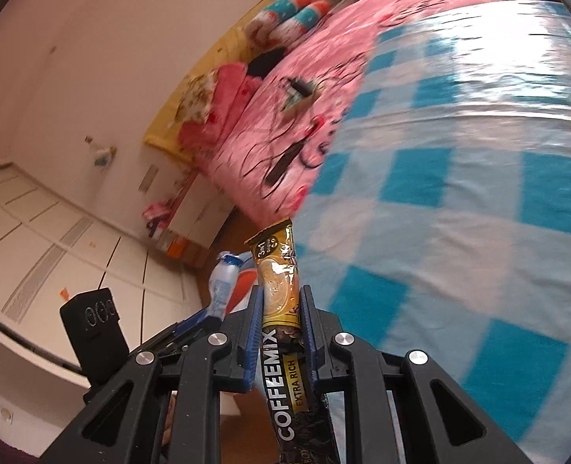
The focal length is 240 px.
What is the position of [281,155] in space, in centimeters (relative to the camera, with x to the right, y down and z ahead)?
(-1.1, -21.0, 64.0)

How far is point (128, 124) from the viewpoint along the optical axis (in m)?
1.614

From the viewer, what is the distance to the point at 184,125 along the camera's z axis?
1534 mm

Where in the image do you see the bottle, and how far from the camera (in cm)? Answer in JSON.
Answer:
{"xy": [222, 283], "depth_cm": 21.7}

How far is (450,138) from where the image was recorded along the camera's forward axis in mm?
151

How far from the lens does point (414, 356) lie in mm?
67

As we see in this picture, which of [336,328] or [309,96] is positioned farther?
[309,96]

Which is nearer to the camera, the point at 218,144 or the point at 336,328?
the point at 336,328

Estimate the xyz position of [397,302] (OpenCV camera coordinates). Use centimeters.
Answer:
(7.2, 4.5, 13.8)

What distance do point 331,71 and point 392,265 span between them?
0.784 metres

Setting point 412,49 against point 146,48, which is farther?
point 146,48

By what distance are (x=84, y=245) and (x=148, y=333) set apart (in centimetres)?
88.9

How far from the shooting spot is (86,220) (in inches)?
63.47

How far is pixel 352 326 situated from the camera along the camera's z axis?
0.509 ft

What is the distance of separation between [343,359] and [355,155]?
21.3 centimetres

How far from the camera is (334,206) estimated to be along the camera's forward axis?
0.228m

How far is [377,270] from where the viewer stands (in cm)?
16.1

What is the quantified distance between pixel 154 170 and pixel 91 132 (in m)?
0.754
